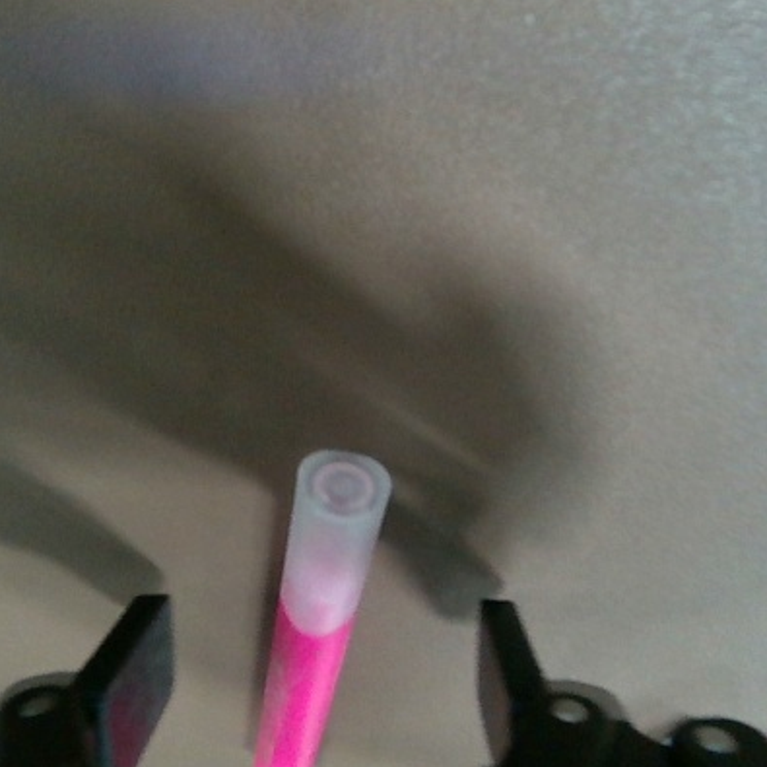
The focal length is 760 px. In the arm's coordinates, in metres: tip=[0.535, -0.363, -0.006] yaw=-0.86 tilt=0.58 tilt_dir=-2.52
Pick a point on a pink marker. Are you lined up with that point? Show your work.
Pink marker: at (303, 694)
Going straight down, the gripper lands at: (322, 663)
Gap right in the image ≈ -0.004 m
Gap up in the image ≈ -0.005 m
Image right, in the arm's axes = (cos(yaw), sin(yaw)) = (cos(-0.86), sin(-0.86)) = (0.652, -0.758)
Image up, in the arm's axes = (-sin(yaw), cos(yaw)) = (0.758, 0.652)
Move = gap right * image right + gap up * image up = -0.004 * (0.652, -0.758) + (-0.005) * (0.758, 0.652) = (-0.006, 0.000) m
New position = tip + move = (0.535, -0.363) + (-0.006, 0.000) = (0.529, -0.363) m
Length of the move = sqrt((-0.006)^2 + 0.000^2) = 0.006 m
Lined up (within 0.02 m)? 0.006 < 0.02, so yes
